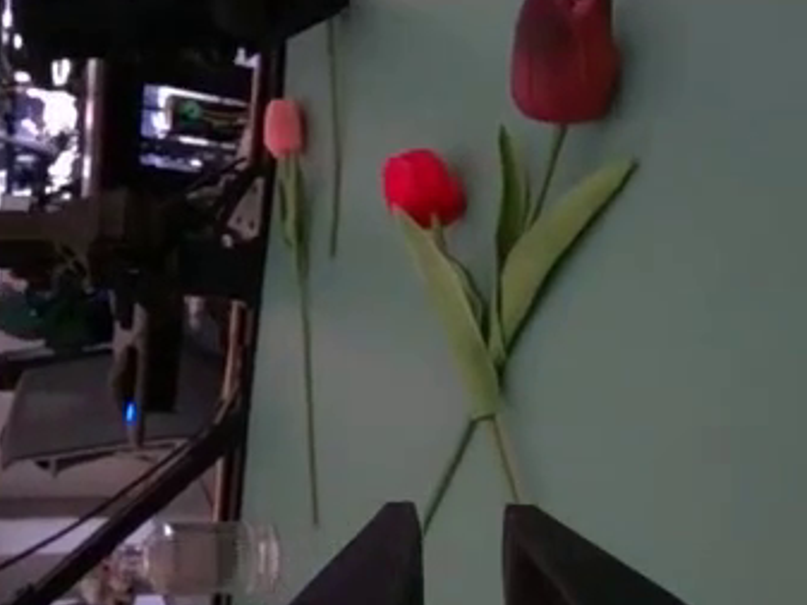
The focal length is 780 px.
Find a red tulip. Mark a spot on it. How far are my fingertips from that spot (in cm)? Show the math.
Where the fingertips would meet: at (468, 533), depth ≈ 10.9 cm
Red tulip: at (563, 37), depth ≈ 24.9 cm
Forward = object depth - fingertip depth = 24.9 - 10.9 = 14.0 cm
Right of the fingertips ≈ 4.5 cm
Down from the fingertips ≈ -13.6 cm
Distance = sqrt(forward^2 + right^2 + down^2) = sqrt(14.0^2 + 4.5^2 + (-13.6)^2) = 20.0 cm
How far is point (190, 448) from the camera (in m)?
0.723
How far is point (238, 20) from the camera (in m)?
0.445
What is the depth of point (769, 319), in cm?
20.7
